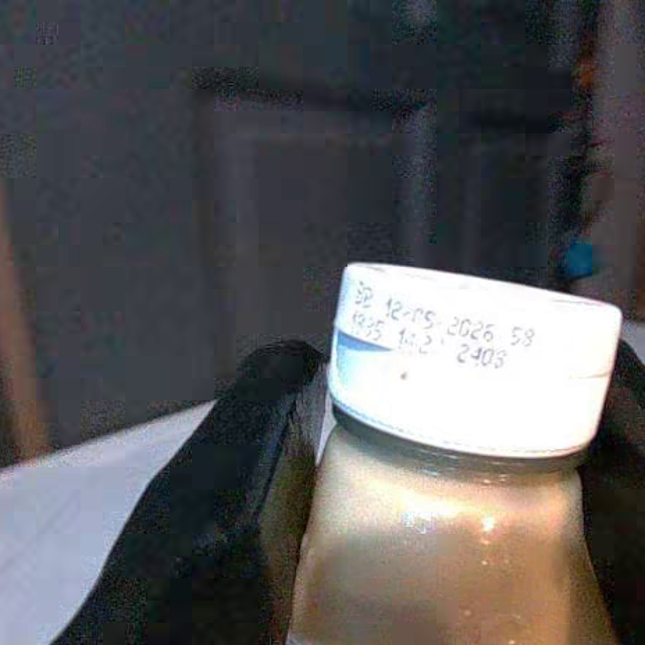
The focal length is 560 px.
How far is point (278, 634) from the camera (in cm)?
6.5
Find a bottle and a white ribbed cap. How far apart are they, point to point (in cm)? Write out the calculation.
Bottle: pixel (445, 559), depth ~ 6.7 cm
White ribbed cap: pixel (455, 362), depth ~ 6.4 cm
Offset in the image plane ~ 2.4 cm
Depth offset = 6.7 - 6.4 = 0.3 cm
Straight-line distance = sqrt(offset in the image plane**2 + depth offset**2) = sqrt(2.4**2 + 0.3**2) = 2.4 cm
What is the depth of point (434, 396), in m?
0.065
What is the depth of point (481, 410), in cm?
6.5
